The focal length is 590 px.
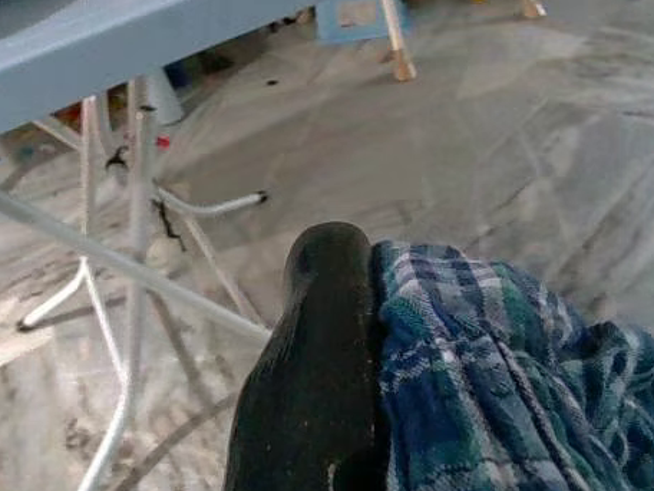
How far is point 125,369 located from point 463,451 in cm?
90.1

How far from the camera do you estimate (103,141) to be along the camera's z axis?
946mm

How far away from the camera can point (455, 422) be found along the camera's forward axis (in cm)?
6.4

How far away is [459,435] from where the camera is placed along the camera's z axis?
0.06m

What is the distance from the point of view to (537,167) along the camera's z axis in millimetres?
1265

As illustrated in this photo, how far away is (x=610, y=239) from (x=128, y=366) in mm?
886

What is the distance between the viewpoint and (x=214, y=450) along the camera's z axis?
3.140ft

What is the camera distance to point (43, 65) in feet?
1.37

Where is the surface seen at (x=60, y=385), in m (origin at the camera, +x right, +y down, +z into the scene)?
(-0.493, 0.259, 1.092)

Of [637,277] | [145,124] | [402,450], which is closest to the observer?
[402,450]

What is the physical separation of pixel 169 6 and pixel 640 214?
3.324 ft

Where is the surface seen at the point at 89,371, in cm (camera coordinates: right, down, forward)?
(-44.5, 23.5, 110.3)

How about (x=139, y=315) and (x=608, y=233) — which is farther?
(x=608, y=233)

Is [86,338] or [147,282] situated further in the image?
[86,338]

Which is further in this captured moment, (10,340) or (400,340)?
(10,340)

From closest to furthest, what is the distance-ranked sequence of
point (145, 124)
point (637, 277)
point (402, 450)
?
1. point (402, 450)
2. point (145, 124)
3. point (637, 277)

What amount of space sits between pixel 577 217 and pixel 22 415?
1112 millimetres

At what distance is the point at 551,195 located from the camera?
1.20 meters

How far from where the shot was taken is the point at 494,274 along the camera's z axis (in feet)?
0.27

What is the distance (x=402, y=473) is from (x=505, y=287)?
29mm

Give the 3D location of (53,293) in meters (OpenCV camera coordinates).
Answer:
(-0.586, 0.102, 1.257)

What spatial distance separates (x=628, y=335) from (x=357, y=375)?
5.6 cm

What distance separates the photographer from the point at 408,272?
0.263 feet
